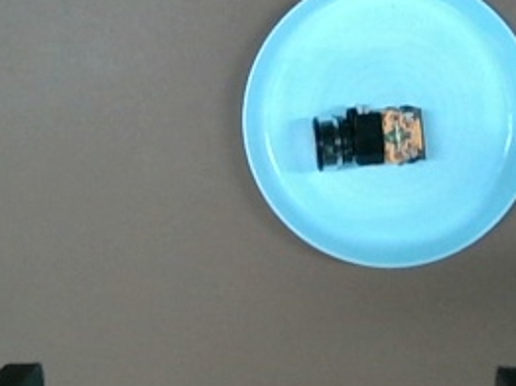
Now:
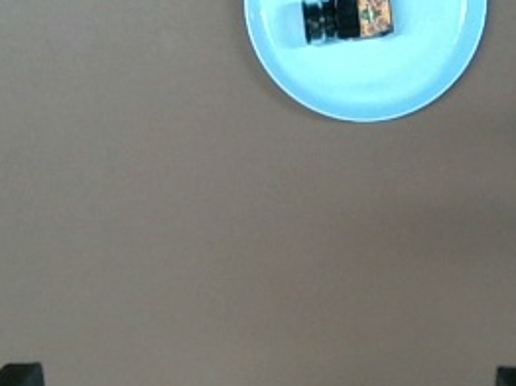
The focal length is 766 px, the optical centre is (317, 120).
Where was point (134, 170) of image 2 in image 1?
[101, 318]
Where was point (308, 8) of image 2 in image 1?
[321, 127]
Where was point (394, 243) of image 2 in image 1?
out of view
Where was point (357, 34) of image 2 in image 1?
[380, 160]
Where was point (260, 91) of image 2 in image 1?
[259, 225]
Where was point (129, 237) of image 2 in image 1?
out of view
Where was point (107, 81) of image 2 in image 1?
[71, 209]
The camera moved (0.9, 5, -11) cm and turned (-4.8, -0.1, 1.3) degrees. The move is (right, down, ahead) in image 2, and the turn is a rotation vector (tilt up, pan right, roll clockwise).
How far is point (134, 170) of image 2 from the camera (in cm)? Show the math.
Match in image 1: (101, 318)
Lens distortion: small
With the camera's turn undone = (101, 318) rotated by (4.8, 0.1, -1.3) degrees = (110, 255)
Shift in y = 255 - 170 = 85 px
Pixels from centre = 255 - 120 = 135 px
Depth = (focal length · move down - pixels from centre · move ahead) / shift = (766 · 5 - 135 · (-11)) / 85 = (3830 - (-1485)) / 85 = 5315 / 85 = 62.5 cm
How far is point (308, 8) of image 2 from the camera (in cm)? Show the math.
Match in image 1: (321, 127)
Lens distortion: small
With the camera's turn undone = (321, 127) rotated by (4.8, 0.1, -1.3) degrees = (322, 63)
Shift in y = 63 - 8 = 55 px
Pixels from centre = 63 - 120 = -57 px
Depth = (focal length · move down - pixels from centre · move ahead) / shift = (766 · 5 - (-57) · (-11)) / 55 = (3830 - 627) / 55 = 3203 / 55 = 58.2 cm
